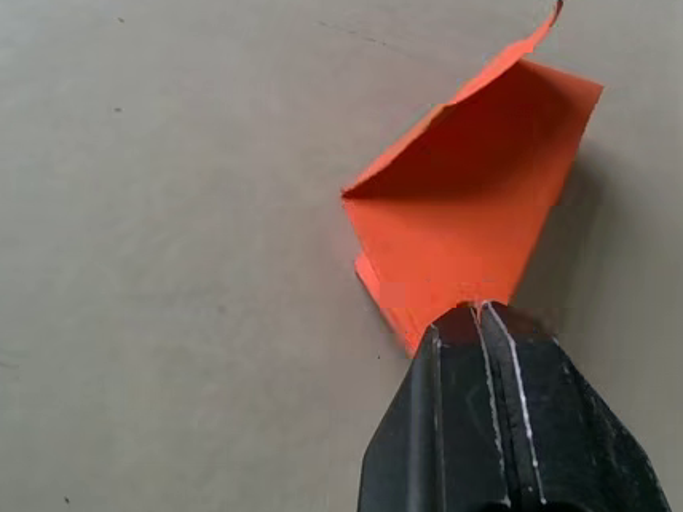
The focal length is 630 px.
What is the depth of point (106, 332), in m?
0.140
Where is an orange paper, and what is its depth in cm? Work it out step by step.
Position in the image: (447, 211)
Edges: (430, 114), (537, 235)
Apparent span = √((537 - 430)² + (235 - 114)²) = 162 px
Physical span ≈ 4.5 cm
Depth = focal length × physical span / apparent span = 630 × 4.5 / 162 = 17.5 cm
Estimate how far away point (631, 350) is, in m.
0.180
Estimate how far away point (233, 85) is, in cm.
19.9
